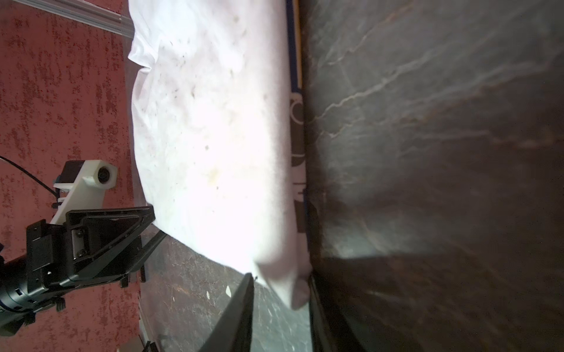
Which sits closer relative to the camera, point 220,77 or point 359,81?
point 359,81

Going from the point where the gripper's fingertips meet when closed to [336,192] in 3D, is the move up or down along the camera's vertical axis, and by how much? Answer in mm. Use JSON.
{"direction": "up", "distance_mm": 42}

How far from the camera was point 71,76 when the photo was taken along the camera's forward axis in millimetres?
510

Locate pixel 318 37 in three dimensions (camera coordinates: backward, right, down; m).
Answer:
(-0.085, 0.017, -0.054)

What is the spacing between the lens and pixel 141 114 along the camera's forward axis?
21.1 centimetres

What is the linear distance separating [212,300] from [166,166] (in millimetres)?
128

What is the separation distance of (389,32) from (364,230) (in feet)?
0.219

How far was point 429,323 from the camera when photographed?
0.210ft

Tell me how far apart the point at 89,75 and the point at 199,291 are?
0.641 metres

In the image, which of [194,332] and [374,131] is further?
[194,332]

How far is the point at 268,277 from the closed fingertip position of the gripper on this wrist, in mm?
7

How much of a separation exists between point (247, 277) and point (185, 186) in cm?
8.8

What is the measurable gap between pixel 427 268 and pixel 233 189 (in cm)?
8.5

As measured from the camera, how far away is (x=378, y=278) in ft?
0.246

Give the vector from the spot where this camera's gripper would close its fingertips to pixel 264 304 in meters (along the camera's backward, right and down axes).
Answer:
(-0.035, -0.008, 0.031)

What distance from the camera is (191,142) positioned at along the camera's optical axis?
130 millimetres

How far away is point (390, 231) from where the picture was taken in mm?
71

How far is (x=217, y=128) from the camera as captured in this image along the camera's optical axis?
0.348ft

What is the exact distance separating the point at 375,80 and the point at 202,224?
0.419 feet

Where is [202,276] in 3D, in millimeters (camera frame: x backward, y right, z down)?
(-207, -79, 102)

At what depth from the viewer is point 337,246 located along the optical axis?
87 mm

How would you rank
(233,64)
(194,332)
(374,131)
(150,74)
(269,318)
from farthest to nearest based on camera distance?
1. (194,332)
2. (150,74)
3. (269,318)
4. (233,64)
5. (374,131)

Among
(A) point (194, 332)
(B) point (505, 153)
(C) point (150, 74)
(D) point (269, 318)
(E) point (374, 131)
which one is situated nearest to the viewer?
(B) point (505, 153)

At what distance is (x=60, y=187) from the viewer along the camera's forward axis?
0.251 metres

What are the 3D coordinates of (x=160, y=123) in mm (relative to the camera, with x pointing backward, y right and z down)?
(-170, -102, -39)

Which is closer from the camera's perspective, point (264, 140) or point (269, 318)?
point (264, 140)

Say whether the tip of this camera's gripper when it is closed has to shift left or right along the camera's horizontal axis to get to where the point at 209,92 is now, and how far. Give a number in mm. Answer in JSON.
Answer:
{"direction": "left", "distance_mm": 37}
